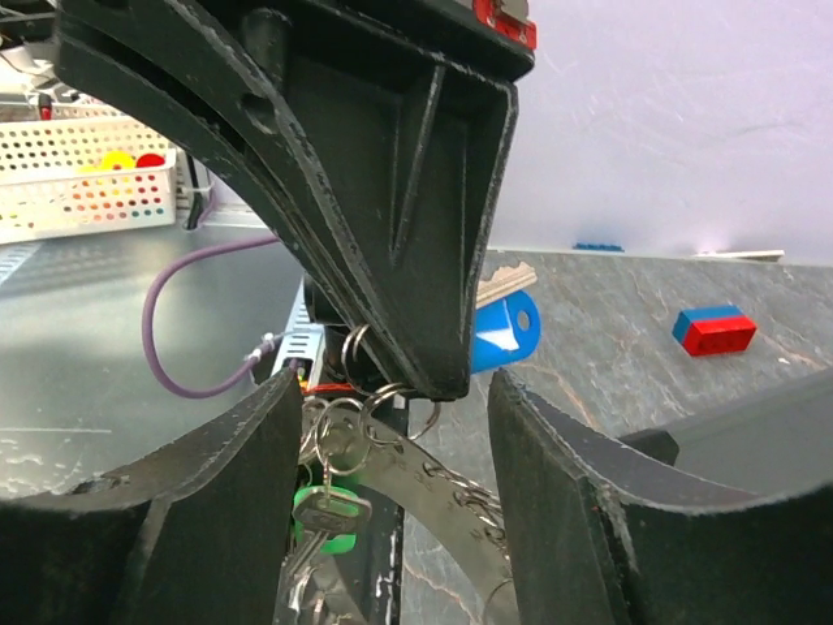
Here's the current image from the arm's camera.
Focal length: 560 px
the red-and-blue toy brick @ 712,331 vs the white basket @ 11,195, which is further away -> white basket
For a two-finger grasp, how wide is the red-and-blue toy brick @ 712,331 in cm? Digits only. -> 4.6
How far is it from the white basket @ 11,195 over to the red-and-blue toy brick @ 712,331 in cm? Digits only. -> 79.3
